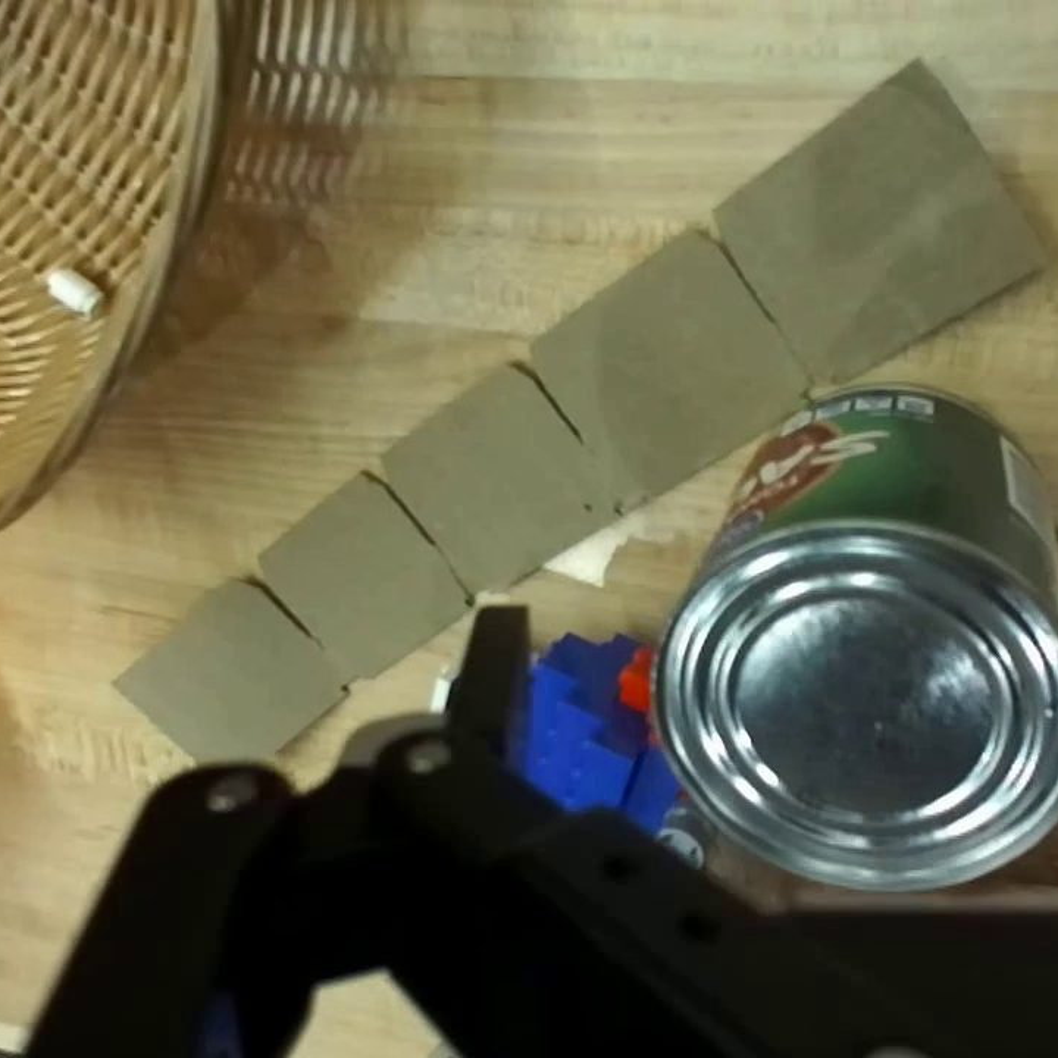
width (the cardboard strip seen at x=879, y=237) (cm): 4.9
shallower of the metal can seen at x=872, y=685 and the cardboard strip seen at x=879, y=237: metal can
